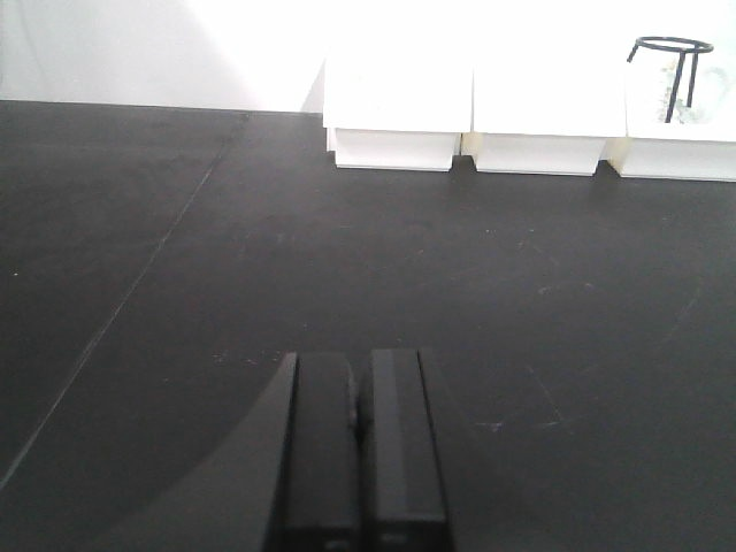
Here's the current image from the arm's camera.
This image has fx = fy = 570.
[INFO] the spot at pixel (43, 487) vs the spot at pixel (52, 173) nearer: the spot at pixel (43, 487)
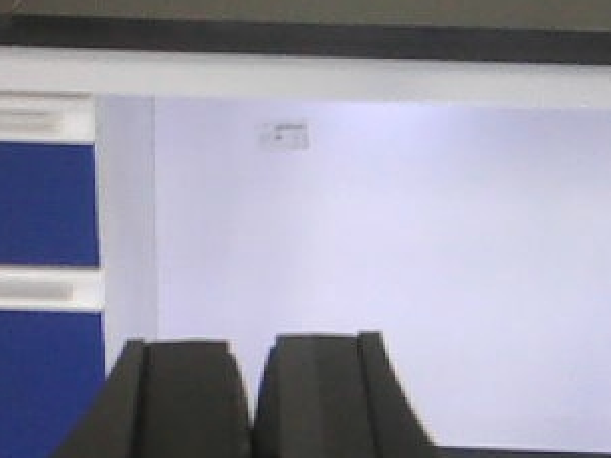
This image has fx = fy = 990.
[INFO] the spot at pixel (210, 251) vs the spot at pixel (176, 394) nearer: the spot at pixel (176, 394)
